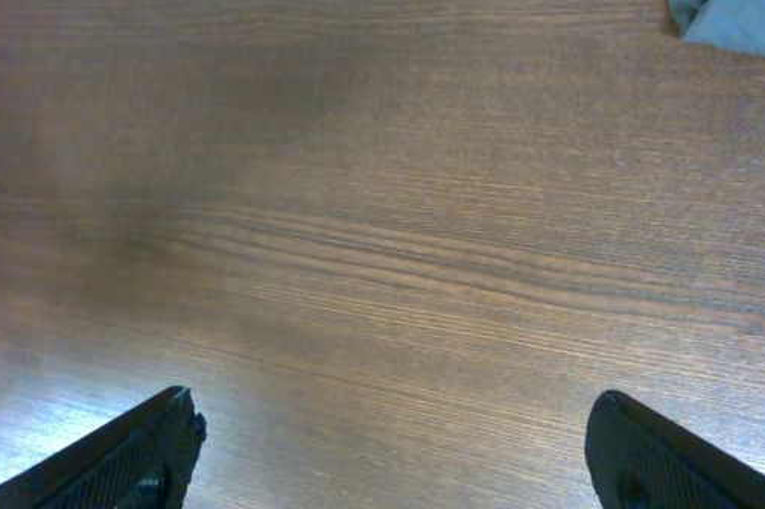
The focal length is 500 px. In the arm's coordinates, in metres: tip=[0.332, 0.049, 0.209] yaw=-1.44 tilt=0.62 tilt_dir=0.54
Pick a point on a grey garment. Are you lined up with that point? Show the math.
Grey garment: pixel (742, 9)
Going straight down, the gripper lands at: (492, 336)
Offset right in the image ≈ 0.137 m
Offset up in the image ≈ 0.174 m
Image right, in the arm's axes = (cos(yaw), sin(yaw)) = (cos(-1.44), sin(-1.44)) = (0.130, -0.991)
Image up, in the arm's axes = (-sin(yaw), cos(yaw)) = (0.991, 0.130)
Move = offset right * image right + offset up * image up = 0.137 * (0.130, -0.991) + 0.174 * (0.991, 0.130) = (0.190, -0.113) m
New position = tip + move = (0.332, 0.049) + (0.190, -0.113) = (0.522, -0.064) m
Length of the move = sqrt(0.190^2 + (-0.113)^2) = 0.221 m
Lined up (within 0.02 m)? 0.221 >= 0.02, so no
